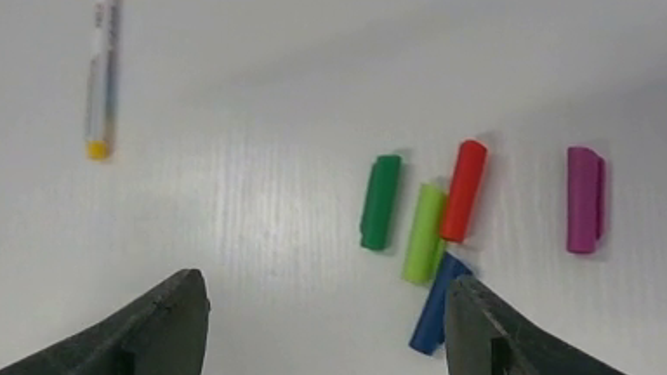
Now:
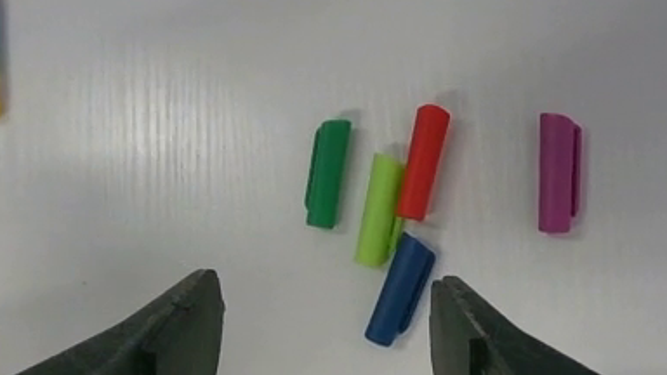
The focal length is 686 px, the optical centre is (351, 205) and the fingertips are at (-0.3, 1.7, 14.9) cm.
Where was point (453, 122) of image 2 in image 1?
[490, 156]
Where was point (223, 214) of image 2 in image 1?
[288, 239]
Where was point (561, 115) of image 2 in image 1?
[586, 148]
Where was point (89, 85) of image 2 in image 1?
[181, 131]
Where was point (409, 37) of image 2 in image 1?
[454, 85]
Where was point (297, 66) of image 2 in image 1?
[358, 112]
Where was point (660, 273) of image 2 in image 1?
out of view
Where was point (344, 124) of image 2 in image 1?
[395, 159]
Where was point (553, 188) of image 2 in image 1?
[579, 212]
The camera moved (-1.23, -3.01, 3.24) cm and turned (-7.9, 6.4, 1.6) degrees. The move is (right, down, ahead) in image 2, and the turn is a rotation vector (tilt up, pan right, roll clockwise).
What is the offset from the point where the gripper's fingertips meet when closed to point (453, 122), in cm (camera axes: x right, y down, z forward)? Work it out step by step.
Match in image 1: (490, 156)
Lens distortion: small
Without the rotation = (490, 156) rotated by (7.9, -6.4, -1.6) degrees = (411, 58)
Shift in y = 58 - 122 = -64 px
Pixels from centre = 58 - 205 = -147 px
Depth = (focal length * move down - pixels from centre * move ahead) / shift = (686 * (-3.01) - (-147) * 3.24) / (-64) = (-2064.86 - (-476.28)) / (-64) = -1588.58 / (-64) = 24.8 cm
Right of the camera = (x - centre x) * depth / focal length = (453 - 351) * 24.8 / 686 = 3.7 cm
Down from the camera = (y - centre y) * depth / focal length = (122 - 205) * 24.8 / 686 = -3.0 cm
Offset = (right, down, depth) - fingertips = (3.7, -3.0, 24.8) - (-0.3, 1.7, 14.9) = (4.0, -4.7, 9.9) cm
Is that point where the fingertips would close? no
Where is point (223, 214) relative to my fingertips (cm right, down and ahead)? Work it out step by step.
Match in image 1: (288, 239)
Lens distortion: small
Without the rotation = (288, 239) rotated by (7.9, -6.4, -1.6) degrees = (209, 147)
Shift in y = 147 - 214 = -67 px
Pixels from centre = 147 - 205 = -58 px
Depth = (focal length * move down - pixels from centre * move ahead) / shift = (686 * (-3.01) - (-58) * 3.24) / (-67) = (-2064.86 - (-187.92)) / (-67) = -1876.94 / (-67) = 28.0 cm
Right of the camera = (x - centre x) * depth / focal length = (223 - 351) * 28.0 / 686 = -5.2 cm
Down from the camera = (y - centre y) * depth / focal length = (214 - 205) * 28.0 / 686 = 0.4 cm
Offset = (right, down, depth) - fingertips = (-5.2, 0.4, 28.0) - (-0.3, 1.7, 14.9) = (-4.9, -1.3, 13.1) cm
Is that point where the fingertips would close? no
